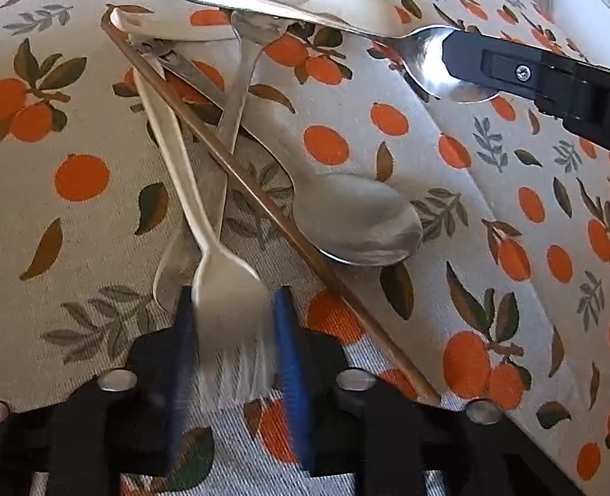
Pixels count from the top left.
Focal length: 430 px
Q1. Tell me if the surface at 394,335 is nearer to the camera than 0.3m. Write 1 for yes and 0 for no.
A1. 1

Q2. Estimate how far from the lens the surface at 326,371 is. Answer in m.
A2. 0.089m

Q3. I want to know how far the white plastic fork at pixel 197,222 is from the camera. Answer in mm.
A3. 137mm

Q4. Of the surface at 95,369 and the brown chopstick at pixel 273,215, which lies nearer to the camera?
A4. the surface at 95,369

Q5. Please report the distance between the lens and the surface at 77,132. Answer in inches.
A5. 5.8in

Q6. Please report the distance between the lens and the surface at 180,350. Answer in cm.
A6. 8.9cm

